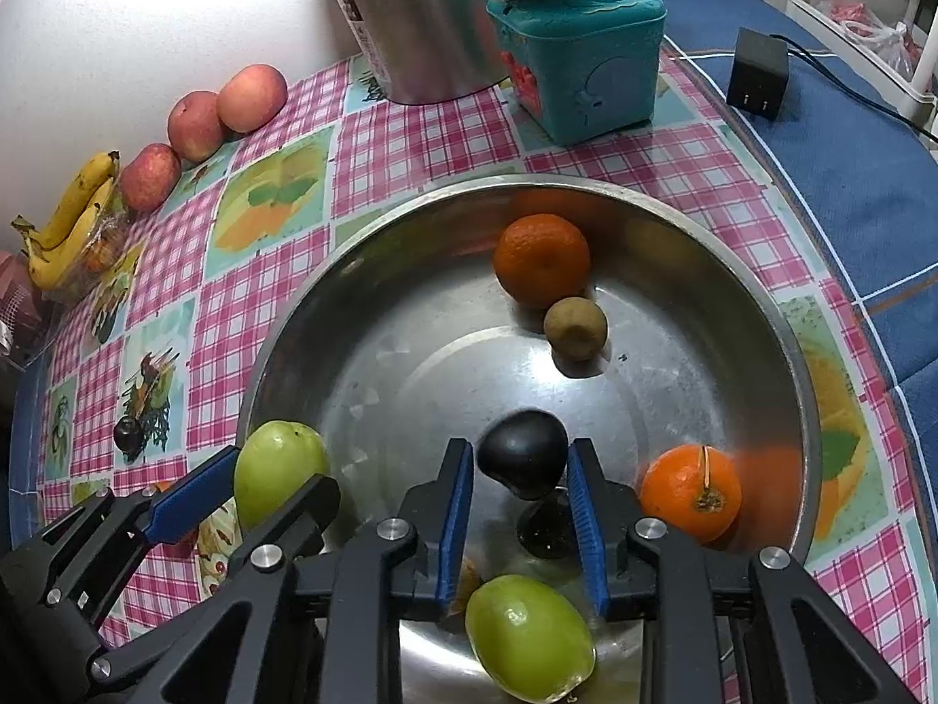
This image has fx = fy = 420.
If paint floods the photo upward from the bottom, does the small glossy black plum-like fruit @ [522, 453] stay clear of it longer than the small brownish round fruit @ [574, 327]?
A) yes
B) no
B
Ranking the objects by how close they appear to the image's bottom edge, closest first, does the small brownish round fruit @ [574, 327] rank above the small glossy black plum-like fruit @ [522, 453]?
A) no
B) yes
A
